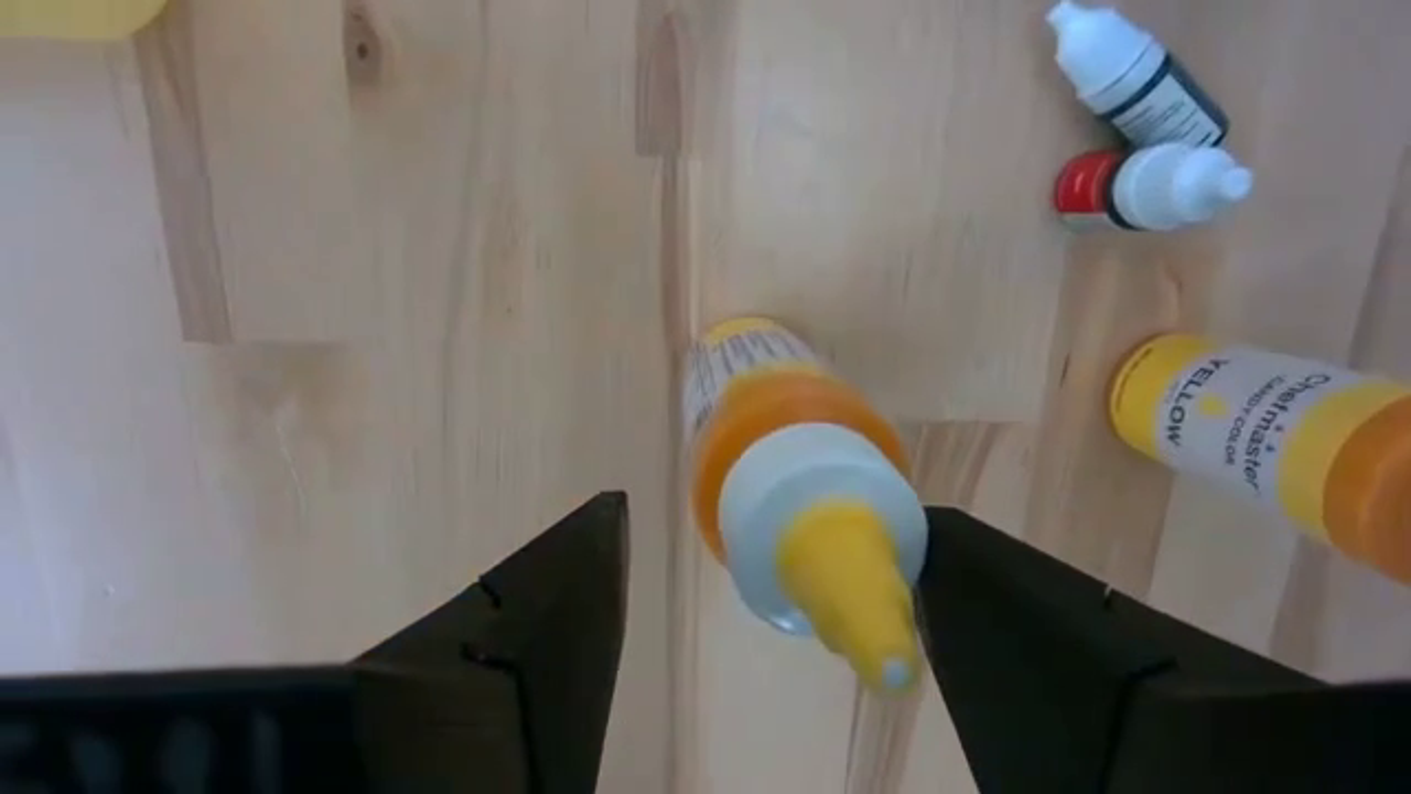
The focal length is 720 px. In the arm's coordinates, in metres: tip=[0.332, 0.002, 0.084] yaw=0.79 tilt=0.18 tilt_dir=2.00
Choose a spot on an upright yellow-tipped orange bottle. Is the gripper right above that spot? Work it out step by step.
Upright yellow-tipped orange bottle: pixel (794, 497)
Where the gripper would land: (777, 528)
Gap right in the image ≈ -0.001 m
Gap up in the image ≈ 0.011 m
Image right, in the arm's axes = (cos(yaw), sin(yaw)) = (cos(0.79), sin(0.79)) = (0.704, 0.710)
Image up, in the arm's axes = (-sin(yaw), cos(yaw)) = (-0.710, 0.704)
Move = gap right * image right + gap up * image up = -0.001 * (0.704, 0.710) + 0.011 * (-0.710, 0.704) = (-0.009, 0.007) m
New position = tip + move = (0.332, 0.002) + (-0.009, 0.007) = (0.323, 0.009) m
Distance to move = sqrt((-0.009)^2 + 0.007^2) = 0.011 m
Lined up (within 0.02 m)? 0.011 < 0.02, so yes
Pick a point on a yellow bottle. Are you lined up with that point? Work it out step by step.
Yellow bottle: pixel (1268, 431)
Where the gripper would land: (777, 528)
Gap right in the image ≈ 0.105 m
Gap up in the image ≈ 0.008 m
Image right, in the arm's axes = (cos(yaw), sin(yaw)) = (cos(0.79), sin(0.79)) = (0.704, 0.710)
Image up, in the arm's axes = (-sin(yaw), cos(yaw)) = (-0.710, 0.704)
Move = gap right * image right + gap up * image up = 0.105 * (0.704, 0.710) + 0.008 * (-0.710, 0.704) = (0.068, 0.080) m
New position = tip + move = (0.332, 0.002) + (0.068, 0.080) = (0.400, 0.082) m
Distance to move = sqrt(0.068^2 + 0.080^2) = 0.105 m
Lined up (within 0.02 m)? 0.105 >= 0.02, so no
